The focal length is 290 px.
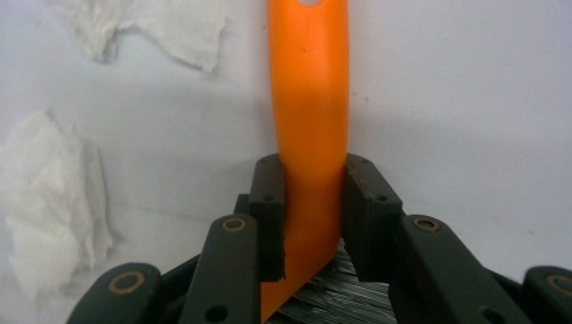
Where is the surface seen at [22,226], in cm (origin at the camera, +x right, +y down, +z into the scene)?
(-9.6, 2.3, 10.6)

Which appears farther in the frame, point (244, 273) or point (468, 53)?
point (468, 53)

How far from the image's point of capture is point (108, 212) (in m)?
0.110

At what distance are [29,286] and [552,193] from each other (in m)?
0.204

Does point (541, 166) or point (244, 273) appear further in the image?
point (541, 166)

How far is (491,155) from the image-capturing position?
0.106 meters

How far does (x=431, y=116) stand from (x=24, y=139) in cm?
14.3

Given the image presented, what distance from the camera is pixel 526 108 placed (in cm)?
10.3

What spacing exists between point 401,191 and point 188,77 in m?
0.086

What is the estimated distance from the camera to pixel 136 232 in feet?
0.365

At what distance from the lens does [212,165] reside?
10.7cm

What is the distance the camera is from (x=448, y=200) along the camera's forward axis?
0.109m

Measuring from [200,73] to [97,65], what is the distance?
1.40 inches

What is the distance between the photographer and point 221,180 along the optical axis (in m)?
0.108

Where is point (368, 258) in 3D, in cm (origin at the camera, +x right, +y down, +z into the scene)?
(2.1, 2.5, 7.5)

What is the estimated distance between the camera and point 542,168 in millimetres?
106

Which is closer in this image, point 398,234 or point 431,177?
point 398,234

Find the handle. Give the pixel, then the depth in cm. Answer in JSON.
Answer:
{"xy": [309, 87], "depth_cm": 7.7}
